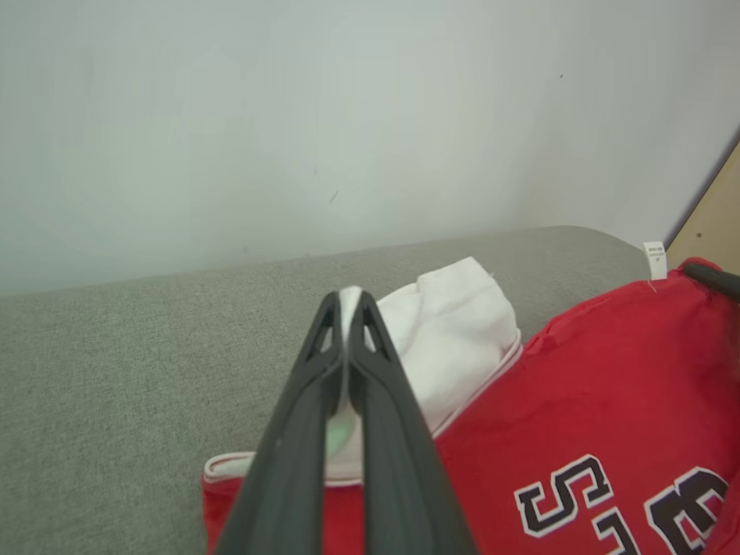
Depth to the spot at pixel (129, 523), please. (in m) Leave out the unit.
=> 0.137
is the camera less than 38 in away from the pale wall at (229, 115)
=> Yes
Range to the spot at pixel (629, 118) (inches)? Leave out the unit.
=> 32.5
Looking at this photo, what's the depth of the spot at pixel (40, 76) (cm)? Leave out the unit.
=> 28.2
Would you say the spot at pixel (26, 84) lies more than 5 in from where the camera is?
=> Yes
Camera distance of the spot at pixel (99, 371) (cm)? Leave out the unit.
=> 19.0
